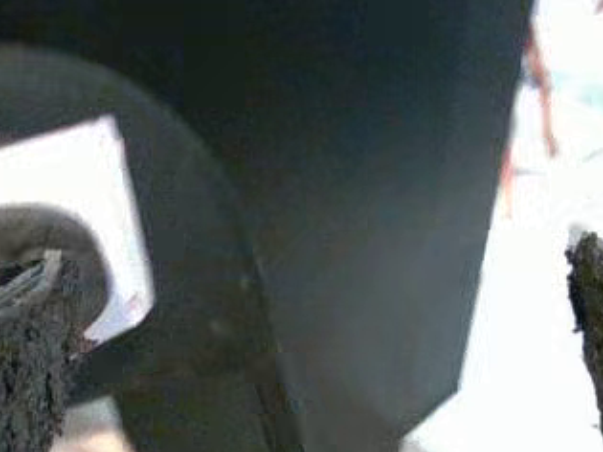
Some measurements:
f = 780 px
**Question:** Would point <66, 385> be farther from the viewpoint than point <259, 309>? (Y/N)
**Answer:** N.

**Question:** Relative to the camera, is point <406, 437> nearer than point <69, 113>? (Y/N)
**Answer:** N.

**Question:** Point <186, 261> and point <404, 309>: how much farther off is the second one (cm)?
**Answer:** Around 51.3 cm.

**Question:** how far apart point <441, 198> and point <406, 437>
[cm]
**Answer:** Around 37.5 cm.

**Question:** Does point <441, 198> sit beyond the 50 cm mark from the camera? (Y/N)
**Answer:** Y.

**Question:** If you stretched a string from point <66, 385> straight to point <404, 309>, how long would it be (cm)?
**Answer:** Around 81.7 cm.

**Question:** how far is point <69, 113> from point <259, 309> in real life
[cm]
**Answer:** Around 14.3 cm.

